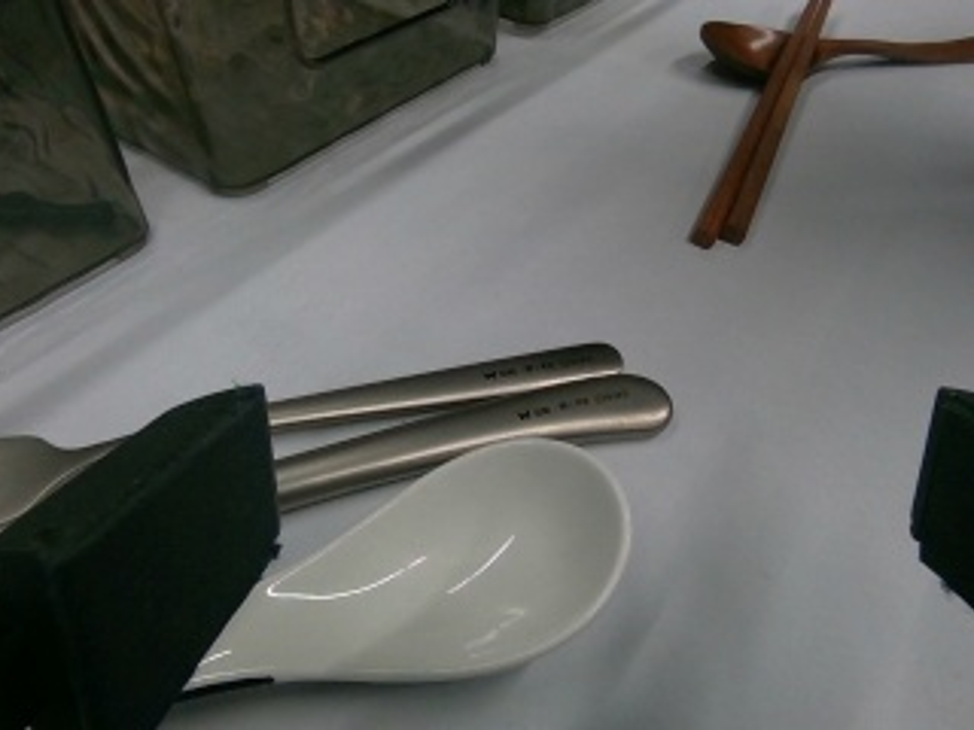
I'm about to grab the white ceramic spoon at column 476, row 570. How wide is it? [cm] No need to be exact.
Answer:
3 centimeters
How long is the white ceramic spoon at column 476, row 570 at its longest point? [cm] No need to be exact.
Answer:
7 centimeters
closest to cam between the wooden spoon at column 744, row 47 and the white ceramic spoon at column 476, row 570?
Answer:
The white ceramic spoon
